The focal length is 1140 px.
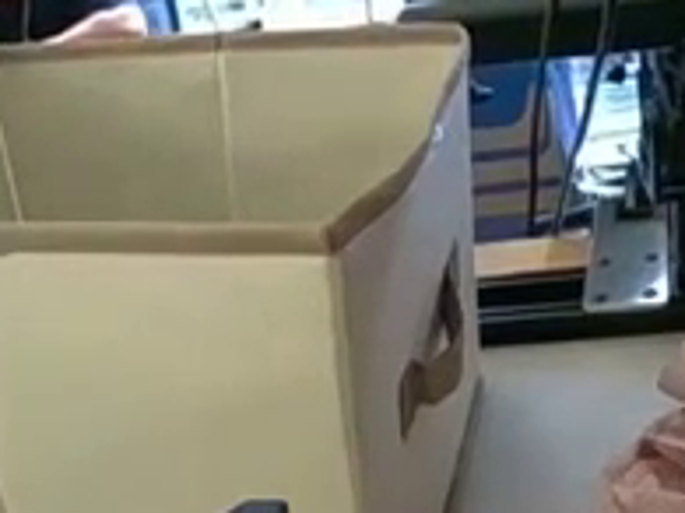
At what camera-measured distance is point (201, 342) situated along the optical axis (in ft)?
1.238

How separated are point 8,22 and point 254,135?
2284mm

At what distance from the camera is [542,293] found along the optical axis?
2.449 ft

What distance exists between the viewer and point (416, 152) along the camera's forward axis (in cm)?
42.5

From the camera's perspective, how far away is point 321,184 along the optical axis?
25.54 inches

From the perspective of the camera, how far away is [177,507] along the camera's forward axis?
0.408 meters

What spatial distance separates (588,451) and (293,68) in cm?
26.1

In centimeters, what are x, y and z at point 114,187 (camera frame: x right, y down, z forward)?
(-13.6, -3.9, 68.5)

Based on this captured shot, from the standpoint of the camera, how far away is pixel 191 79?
0.655 meters

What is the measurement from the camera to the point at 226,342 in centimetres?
37.5

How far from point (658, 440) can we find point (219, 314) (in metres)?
0.240

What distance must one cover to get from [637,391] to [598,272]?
0.465ft

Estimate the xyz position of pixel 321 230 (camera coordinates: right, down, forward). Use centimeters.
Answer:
(-0.6, -0.7, 35.6)

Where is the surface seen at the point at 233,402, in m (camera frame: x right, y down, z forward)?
(-0.037, 0.050, 0.383)

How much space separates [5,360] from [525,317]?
1.291ft

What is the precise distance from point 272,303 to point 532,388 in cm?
32.5

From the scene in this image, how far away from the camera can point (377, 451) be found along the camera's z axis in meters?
0.409

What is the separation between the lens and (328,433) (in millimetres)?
381
